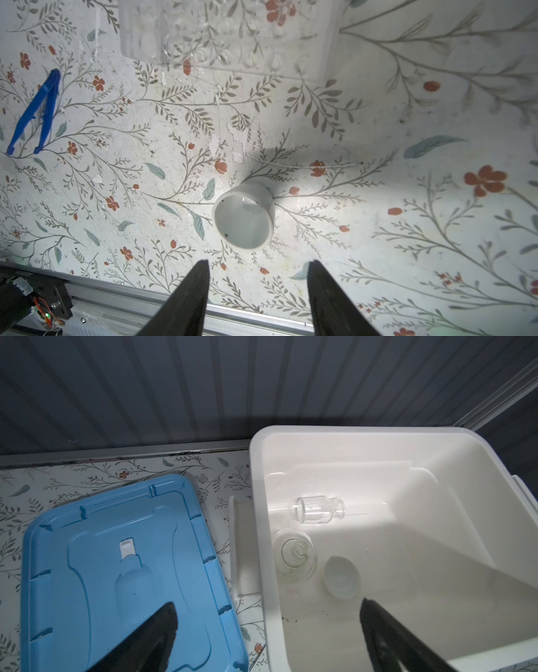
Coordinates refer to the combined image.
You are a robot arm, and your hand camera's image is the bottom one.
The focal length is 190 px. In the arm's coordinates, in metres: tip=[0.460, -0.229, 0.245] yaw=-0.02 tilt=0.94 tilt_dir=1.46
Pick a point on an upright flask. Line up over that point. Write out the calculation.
Upright flask: at (296, 557)
Spot straight below the gripper: (249, 609)
Offset right in the image ~ 0.081 m
Offset up in the image ~ 0.075 m
Image right, in the arm's axes = (cos(yaw), sin(yaw)) = (cos(-0.02), sin(-0.02)) = (1.000, -0.020)
Image up, in the arm's axes = (-sin(yaw), cos(yaw)) = (0.020, 1.000)
Move = offset right * image right + offset up * image up = 0.081 * (1.000, -0.020) + 0.075 * (0.020, 1.000) = (0.083, 0.073) m
New position = tip + move = (0.460, -0.229) + (0.083, 0.073) = (0.543, -0.156) m
Distance to move = sqrt(0.083**2 + 0.073**2) = 0.111 m
Lined up before moving (within 0.02 m)? 0.111 >= 0.02, so no
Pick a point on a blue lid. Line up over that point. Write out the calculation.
Blue lid: at (116, 569)
Spot straight below the gripper: (249, 609)
Offset right in the image ~ -0.202 m
Offset up in the image ~ 0.053 m
Image right, in the arm's axes = (cos(yaw), sin(yaw)) = (cos(-0.02), sin(-0.02)) = (1.000, -0.020)
Image up, in the arm's axes = (-sin(yaw), cos(yaw)) = (0.020, 1.000)
Move = offset right * image right + offset up * image up = -0.202 * (1.000, -0.020) + 0.053 * (0.020, 1.000) = (-0.201, 0.057) m
New position = tip + move = (0.460, -0.229) + (-0.201, 0.057) = (0.259, -0.172) m
Distance to move = sqrt((-0.201)**2 + 0.057**2) = 0.209 m
Lined up before moving (within 0.02 m)? 0.209 >= 0.02, so no
